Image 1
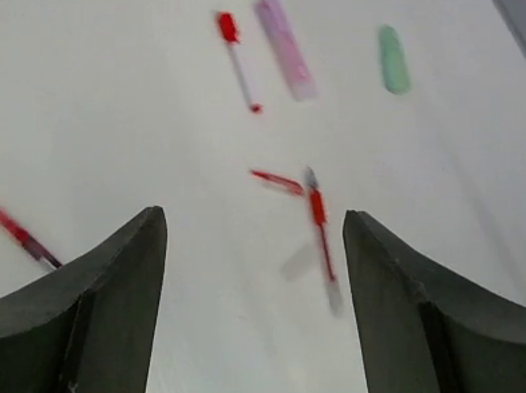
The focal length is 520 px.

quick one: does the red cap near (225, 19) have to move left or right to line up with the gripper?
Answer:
Right.
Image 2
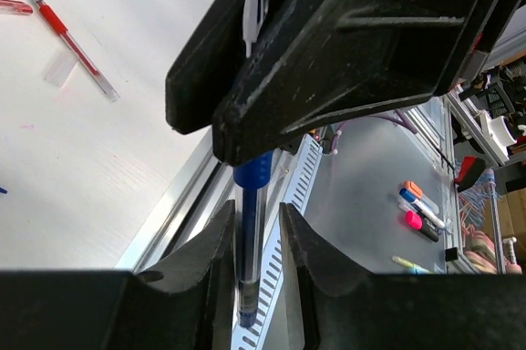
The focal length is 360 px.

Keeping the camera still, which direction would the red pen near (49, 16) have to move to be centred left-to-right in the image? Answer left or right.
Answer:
Right.
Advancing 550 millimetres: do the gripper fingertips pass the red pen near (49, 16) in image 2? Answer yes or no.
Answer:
Yes.
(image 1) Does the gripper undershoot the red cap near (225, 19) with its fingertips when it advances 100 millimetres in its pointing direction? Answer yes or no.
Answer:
Yes.
